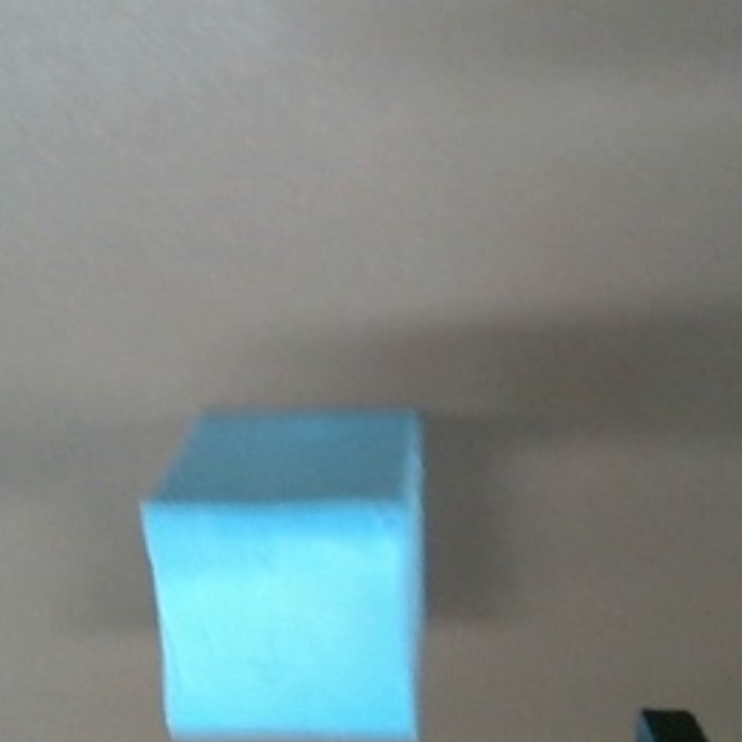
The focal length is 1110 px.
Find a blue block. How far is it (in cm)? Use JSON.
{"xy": [289, 586], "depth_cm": 24.4}
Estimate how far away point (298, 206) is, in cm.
27.5
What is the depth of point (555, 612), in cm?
30.5
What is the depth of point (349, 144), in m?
0.270
